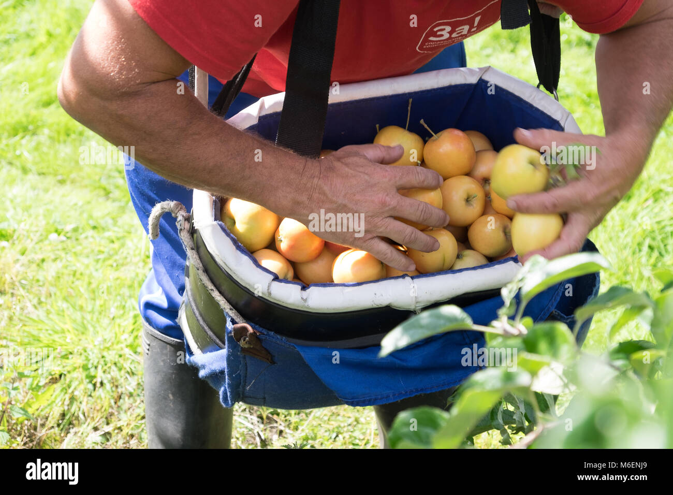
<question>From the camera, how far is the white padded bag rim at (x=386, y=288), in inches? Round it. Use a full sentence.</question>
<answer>From the lens, the white padded bag rim at (x=386, y=288) is about 42 in away.</answer>
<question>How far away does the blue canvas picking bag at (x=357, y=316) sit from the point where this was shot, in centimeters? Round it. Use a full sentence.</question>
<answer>The range from the camera to the blue canvas picking bag at (x=357, y=316) is 108 cm.</answer>
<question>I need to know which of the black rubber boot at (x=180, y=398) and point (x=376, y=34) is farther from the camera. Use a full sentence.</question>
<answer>In terms of distance to the camera, between the black rubber boot at (x=180, y=398) and point (x=376, y=34) the larger belongs to the black rubber boot at (x=180, y=398).</answer>
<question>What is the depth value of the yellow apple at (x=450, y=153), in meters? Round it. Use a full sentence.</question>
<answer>The camera is separated from the yellow apple at (x=450, y=153) by 1.25 m.</answer>
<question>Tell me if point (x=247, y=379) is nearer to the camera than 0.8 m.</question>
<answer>no</answer>
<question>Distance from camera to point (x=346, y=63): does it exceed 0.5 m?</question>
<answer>yes</answer>
